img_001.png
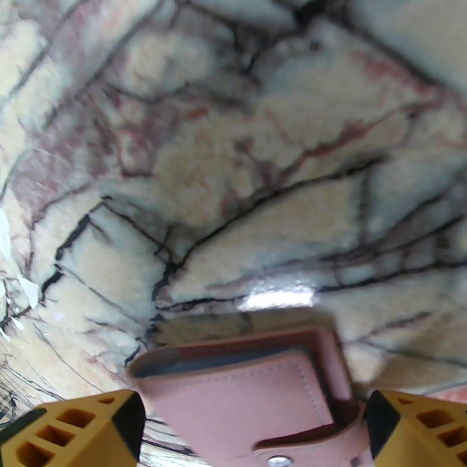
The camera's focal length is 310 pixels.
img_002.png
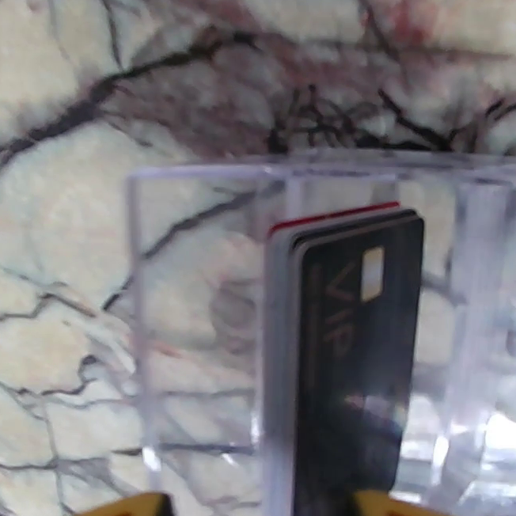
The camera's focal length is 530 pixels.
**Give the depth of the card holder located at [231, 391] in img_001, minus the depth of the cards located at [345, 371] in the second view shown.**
-0.023 m

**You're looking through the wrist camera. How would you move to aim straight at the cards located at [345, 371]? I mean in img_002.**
0.025 m right; 0.009 m up

